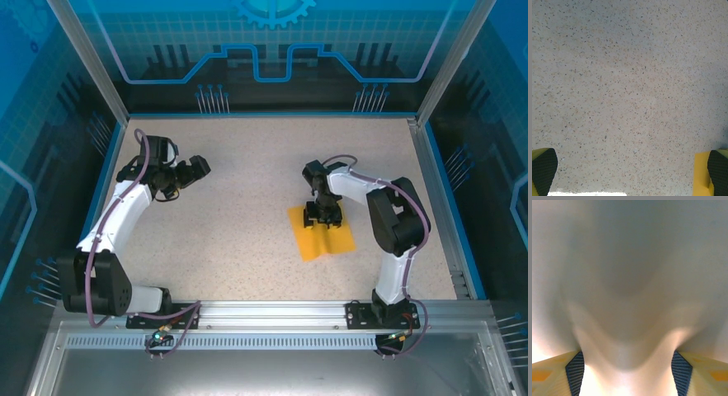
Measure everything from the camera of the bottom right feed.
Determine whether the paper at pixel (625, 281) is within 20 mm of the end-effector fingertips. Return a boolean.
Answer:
False
